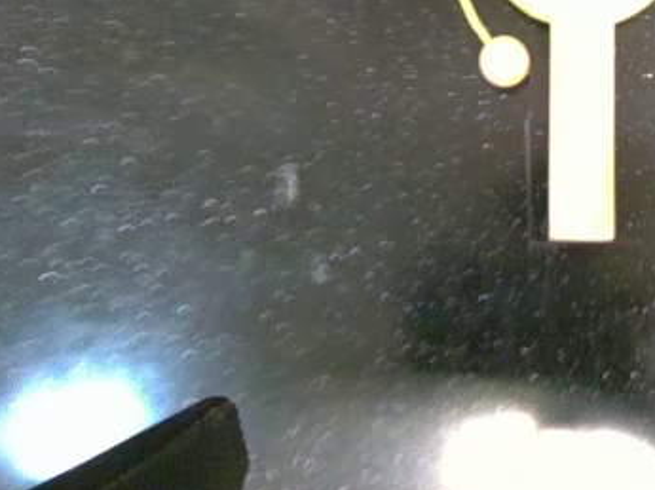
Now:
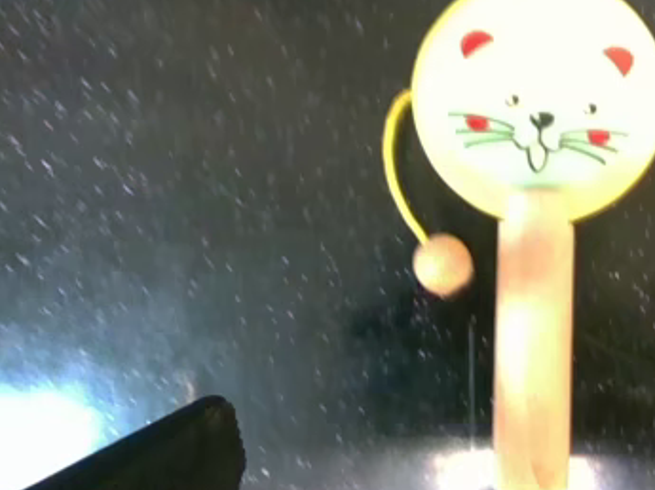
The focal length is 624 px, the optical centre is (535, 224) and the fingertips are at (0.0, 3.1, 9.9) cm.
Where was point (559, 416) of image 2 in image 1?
[604, 174]
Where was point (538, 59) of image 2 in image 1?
out of view
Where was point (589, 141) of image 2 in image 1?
out of view
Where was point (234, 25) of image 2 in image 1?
out of view
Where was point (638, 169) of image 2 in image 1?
out of view
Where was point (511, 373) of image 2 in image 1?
[564, 136]
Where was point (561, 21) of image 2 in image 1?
out of view
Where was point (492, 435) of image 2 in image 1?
[547, 204]
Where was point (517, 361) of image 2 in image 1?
[569, 128]
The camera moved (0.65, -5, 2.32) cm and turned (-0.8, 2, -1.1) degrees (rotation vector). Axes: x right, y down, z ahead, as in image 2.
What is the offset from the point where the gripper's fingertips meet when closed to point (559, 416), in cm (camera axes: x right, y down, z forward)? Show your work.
Match in image 1: (604, 174)
Lens distortion: small
With the camera's turn undone = (604, 174) rotated by (0.8, -2, 1.1) degrees = (583, 167)
Shift in y = 167 - 416 = -249 px
Pixels from centre = 167 - 224 = -57 px
Depth = (focal length × move down - pixels from centre × move ahead) / shift = (624 × (-5) - (-57) × 2.32) / (-249) = (-3120 - (-132.24)) / (-249) = -2987.76 / (-249) = 12.0 cm
Right of the camera = (x - centre x) × depth / focal length = (559 - 535) × 12.0 / 624 = 0.5 cm
Down from the camera = (y - centre y) × depth / focal length = (416 - 224) × 12.0 / 624 = 3.7 cm
Offset = (right, down, depth) - fingertips = (0.5, 3.7, 12.0) - (0.0, 3.1, 9.9) = (0.5, 0.6, 2.1) cm
Would the fingertips close on that exact spot? no
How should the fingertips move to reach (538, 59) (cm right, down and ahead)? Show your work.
Match in image 1: out of view, so can't triangulate
Estimated depth ≈ 12.1 cm
Right of the camera = (x - centre x) × depth / focal length = (538 - 535) × 12.1 / 624 = 0.1 cm
Down from the camera = (y - centre y) × depth / focal length = (59 - 224) × 12.1 / 624 = -3.2 cm
Offset = (right, down, depth) - fingertips = (0.1, -3.2, 12.1) - (0.0, 3.1, 9.9) = (0.1, -6.3, 2.2) cm
Would the fingertips close on that exact spot? no
